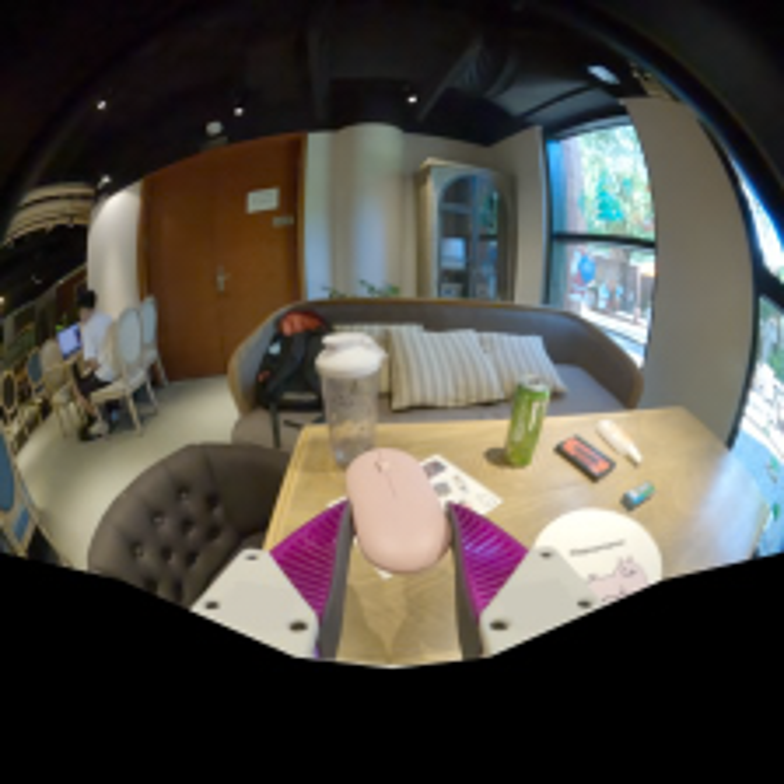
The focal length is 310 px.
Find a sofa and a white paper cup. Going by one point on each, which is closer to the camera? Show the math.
Sofa: at (432, 316), depth ≈ 151.6 cm
White paper cup: at (351, 379), depth ≈ 41.7 cm
Compare the depths: 41.7 < 151.6
Closer: white paper cup
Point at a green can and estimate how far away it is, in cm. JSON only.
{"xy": [526, 421], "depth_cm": 45.7}
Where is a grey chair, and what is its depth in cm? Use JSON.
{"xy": [176, 519], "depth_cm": 48.2}
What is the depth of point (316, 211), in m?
2.455
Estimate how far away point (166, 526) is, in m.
0.450
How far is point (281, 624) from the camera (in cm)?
6.1
